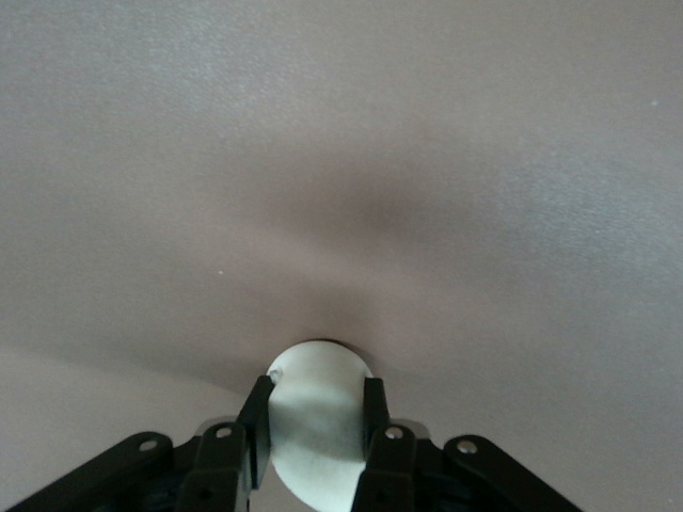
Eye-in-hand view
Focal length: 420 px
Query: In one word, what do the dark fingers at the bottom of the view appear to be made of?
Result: Plastic
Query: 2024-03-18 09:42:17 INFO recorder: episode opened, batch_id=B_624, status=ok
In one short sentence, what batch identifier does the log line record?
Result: The log line records the batch identifier B_624.
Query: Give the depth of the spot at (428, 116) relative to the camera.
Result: From where the picture was taken, the spot at (428, 116) is about 13.7 cm away.
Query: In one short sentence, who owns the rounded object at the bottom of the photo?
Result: The photo does not show who owns the rounded object.
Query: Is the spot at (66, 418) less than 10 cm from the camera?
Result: no
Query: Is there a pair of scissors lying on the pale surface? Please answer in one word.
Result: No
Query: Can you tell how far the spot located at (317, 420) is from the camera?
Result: The z-distance from the camera to the spot located at (317, 420) is 13.5 cm.
